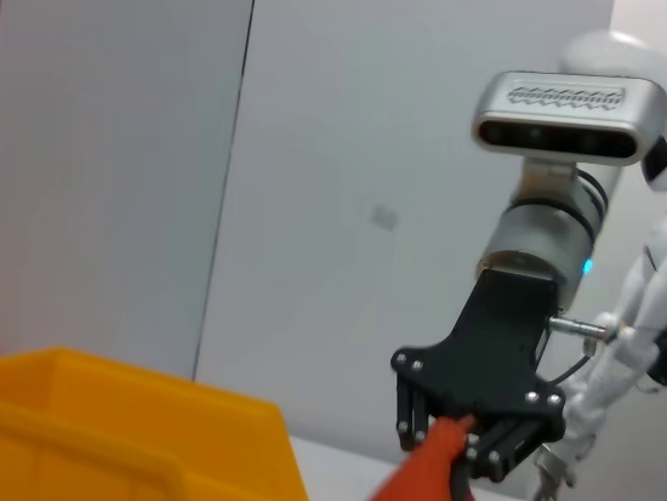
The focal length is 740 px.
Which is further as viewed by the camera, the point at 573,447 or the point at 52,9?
the point at 573,447

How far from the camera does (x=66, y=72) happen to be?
1.874 feet

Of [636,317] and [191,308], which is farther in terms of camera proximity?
[636,317]

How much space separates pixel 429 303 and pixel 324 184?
184mm

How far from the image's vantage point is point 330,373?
2.853ft

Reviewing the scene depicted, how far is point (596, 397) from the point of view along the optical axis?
1917 millimetres

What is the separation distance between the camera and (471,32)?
828 mm

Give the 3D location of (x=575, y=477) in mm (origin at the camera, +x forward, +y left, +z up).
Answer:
(2051, -656, -617)

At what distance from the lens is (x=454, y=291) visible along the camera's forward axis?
83.8 cm

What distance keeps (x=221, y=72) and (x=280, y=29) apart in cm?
9.8

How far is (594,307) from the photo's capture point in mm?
2437

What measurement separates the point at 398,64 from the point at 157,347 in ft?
1.365

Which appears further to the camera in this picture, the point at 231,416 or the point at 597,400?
the point at 597,400

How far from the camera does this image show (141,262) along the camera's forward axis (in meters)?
0.732

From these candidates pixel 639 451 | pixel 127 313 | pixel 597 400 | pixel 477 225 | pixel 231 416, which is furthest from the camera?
pixel 639 451

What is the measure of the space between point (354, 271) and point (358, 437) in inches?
7.62

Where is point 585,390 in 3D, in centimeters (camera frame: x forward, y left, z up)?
(193.2, -64.3, -35.8)

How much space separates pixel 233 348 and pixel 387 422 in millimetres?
204

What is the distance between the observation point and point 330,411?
34.26 inches

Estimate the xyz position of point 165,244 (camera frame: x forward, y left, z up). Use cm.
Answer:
(77.3, 17.7, 0.6)

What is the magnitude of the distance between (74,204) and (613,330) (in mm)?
1686

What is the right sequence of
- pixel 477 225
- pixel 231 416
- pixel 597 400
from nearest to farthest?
pixel 231 416
pixel 477 225
pixel 597 400

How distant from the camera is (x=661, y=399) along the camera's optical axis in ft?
7.776
